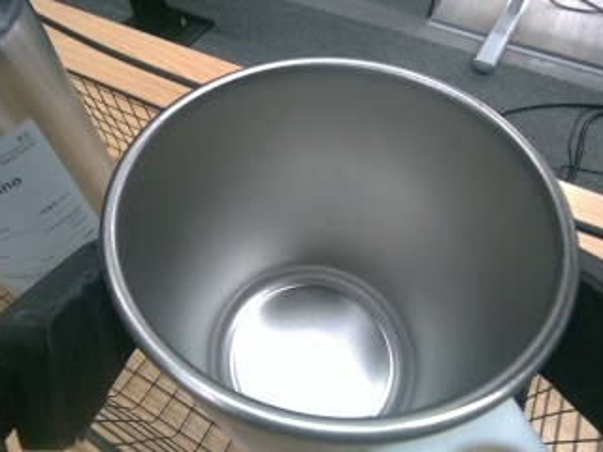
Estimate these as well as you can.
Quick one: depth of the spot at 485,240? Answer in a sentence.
The z-distance from the camera to the spot at 485,240 is 0.093 meters.
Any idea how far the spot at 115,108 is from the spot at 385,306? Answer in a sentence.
Measured in 3D, the distance from the spot at 115,108 to the spot at 385,306 is 0.306 meters.
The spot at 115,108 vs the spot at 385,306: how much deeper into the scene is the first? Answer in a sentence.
With the spot at 385,306 set to zero depth, the spot at 115,108 sits at 0.212 meters.
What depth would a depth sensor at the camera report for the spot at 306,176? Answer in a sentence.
The camera depth at the spot at 306,176 is 0.112 meters.
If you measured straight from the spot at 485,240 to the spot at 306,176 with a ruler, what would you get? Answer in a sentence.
The direct distance between the spot at 485,240 and the spot at 306,176 works out to 0.047 meters.
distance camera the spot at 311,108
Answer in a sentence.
The camera is separated from the spot at 311,108 by 0.099 meters.
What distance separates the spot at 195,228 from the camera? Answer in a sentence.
Relative to the camera, the spot at 195,228 sits at a depth of 0.099 meters.
